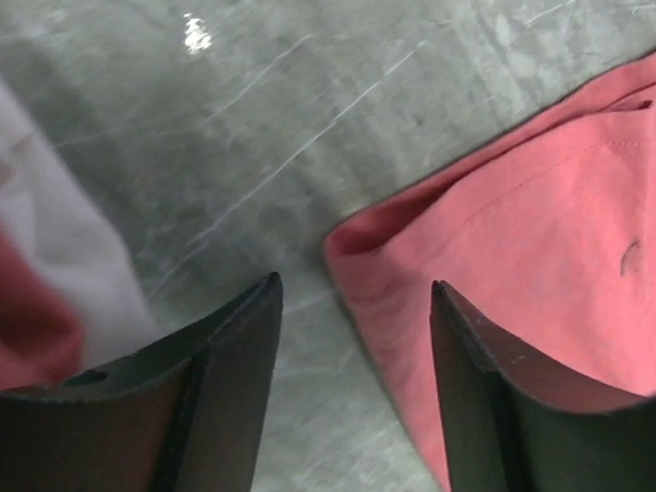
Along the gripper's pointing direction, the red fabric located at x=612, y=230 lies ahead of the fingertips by 5.5 centimetres.
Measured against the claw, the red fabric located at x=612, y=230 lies right.
